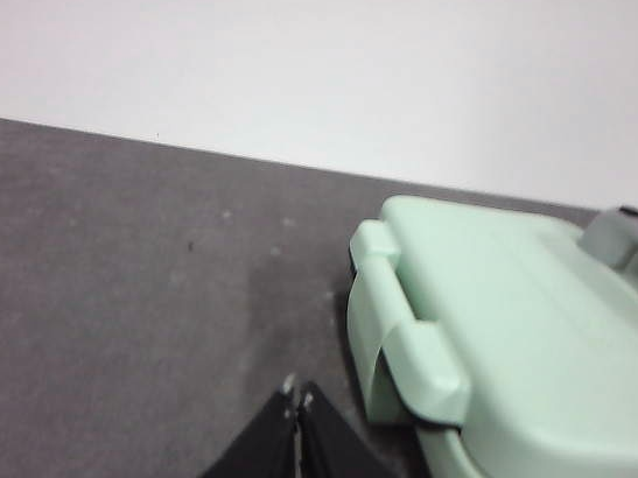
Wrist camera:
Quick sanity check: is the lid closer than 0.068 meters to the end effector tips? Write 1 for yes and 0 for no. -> 0
